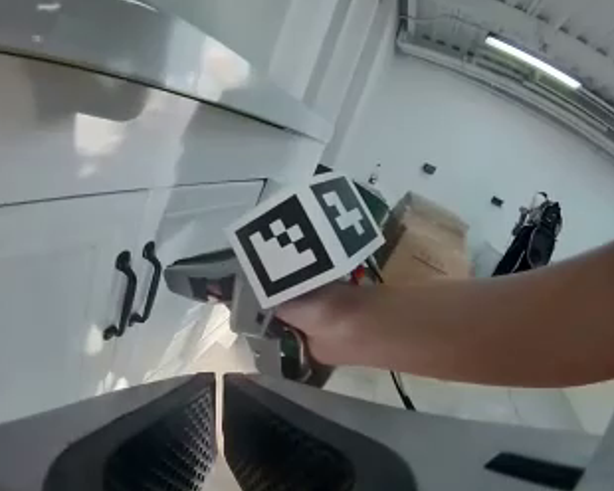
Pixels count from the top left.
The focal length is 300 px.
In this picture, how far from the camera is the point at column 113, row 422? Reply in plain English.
It's roughly 0.062 metres from the lens.
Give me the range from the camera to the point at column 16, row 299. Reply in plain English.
0.152 metres from the camera.
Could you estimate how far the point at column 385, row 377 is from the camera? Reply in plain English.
About 1.248 metres.
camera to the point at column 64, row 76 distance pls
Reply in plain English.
About 0.117 metres.
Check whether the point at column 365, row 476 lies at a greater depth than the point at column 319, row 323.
No
